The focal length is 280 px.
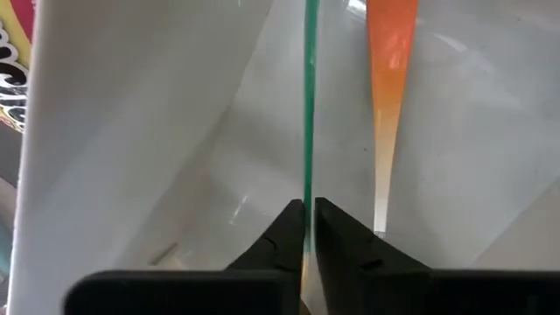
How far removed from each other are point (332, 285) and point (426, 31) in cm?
8.3

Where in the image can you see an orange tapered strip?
(388, 78)

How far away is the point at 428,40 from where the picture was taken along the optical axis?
9.0cm

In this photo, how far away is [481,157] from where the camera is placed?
97mm

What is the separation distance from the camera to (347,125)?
105 millimetres

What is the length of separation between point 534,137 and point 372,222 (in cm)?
6.1

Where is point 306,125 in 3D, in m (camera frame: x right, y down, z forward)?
(0.009, -0.013, 0.109)

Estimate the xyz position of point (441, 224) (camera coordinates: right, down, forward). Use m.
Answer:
(0.061, 0.025, 0.108)

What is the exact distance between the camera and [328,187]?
0.371ft

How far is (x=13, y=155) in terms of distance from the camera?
171 millimetres

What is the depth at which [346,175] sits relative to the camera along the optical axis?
0.361 ft

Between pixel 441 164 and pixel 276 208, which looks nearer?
pixel 441 164

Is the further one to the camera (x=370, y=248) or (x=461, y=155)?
(x=461, y=155)

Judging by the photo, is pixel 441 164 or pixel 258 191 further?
pixel 258 191

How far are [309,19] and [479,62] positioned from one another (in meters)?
0.06

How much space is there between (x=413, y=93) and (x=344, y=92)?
23 millimetres

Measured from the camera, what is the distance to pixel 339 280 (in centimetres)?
7.3

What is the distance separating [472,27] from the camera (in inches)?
3.48
